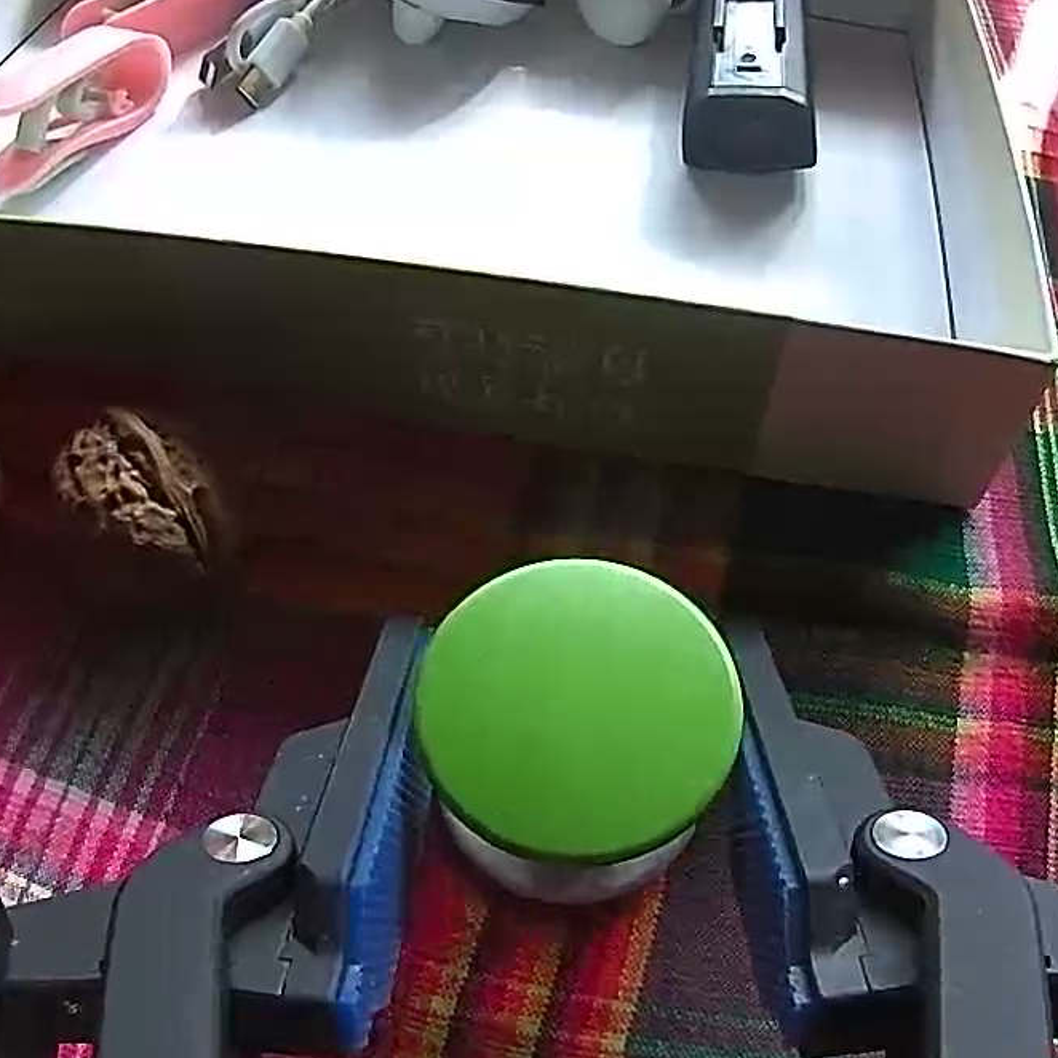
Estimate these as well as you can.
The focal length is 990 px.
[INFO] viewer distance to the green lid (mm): 94
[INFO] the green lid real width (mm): 32
